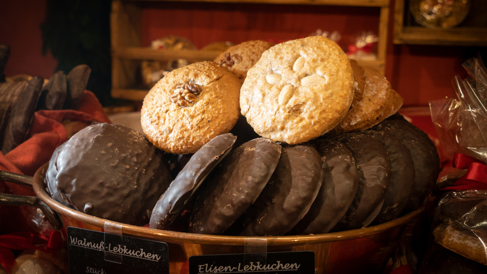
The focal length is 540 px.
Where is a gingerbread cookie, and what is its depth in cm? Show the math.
Position in the image: (109, 174)
Edge pixels: (49, 164), (169, 182)
Apparent span = √((169 - 49)² + (182 - 164)²) = 121 px
True span ≈ 10.2 cm
Depth = focal length × true span / apparent span = 540 × 10.2 / 121 = 45.5 cm
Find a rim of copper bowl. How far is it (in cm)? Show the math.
Position in the image: (210, 238)
Edge pixels: (39, 197), (419, 213)
Apparent span = √((419 - 39)² + (213 - 197)²) = 380 px
True span ≈ 28.0 cm
Depth = focal length × true span / apparent span = 540 × 28.0 / 380 = 39.8 cm
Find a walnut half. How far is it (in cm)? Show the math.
Position in the image: (186, 94)
Edge pixels: (171, 100), (200, 88)
Apparent span = √((200 - 171)² + (100 - 88)²) = 31 px
True span ≈ 3.0 cm
Depth = focal length × true span / apparent span = 540 × 3.0 / 31 = 52.3 cm
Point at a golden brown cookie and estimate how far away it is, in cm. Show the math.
Position in the image: (298, 90)
Edge pixels: (249, 122), (346, 57)
Apparent span = √((346 - 249)² + (122 - 57)²) = 117 px
True span ≈ 10.1 cm
Depth = focal length × true span / apparent span = 540 × 10.1 / 117 = 46.6 cm
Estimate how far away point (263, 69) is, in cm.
49.2
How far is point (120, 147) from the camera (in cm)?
46.3
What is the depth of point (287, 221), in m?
0.401
